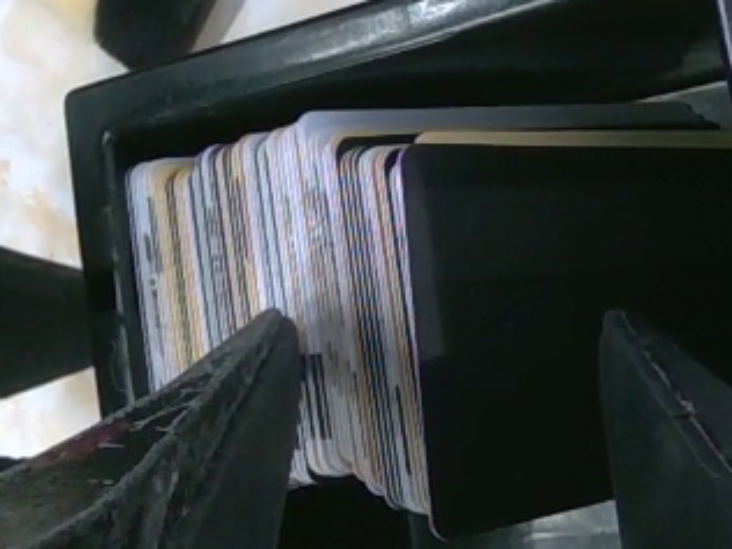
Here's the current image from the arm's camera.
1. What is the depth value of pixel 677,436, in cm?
About 9.8 cm.
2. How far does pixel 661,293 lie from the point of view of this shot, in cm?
About 14.7 cm.
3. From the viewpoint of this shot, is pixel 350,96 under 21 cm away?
Yep.
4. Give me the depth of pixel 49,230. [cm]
About 28.9 cm.
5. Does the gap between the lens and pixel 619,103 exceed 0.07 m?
Yep.
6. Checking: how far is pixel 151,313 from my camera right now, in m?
About 0.169 m.
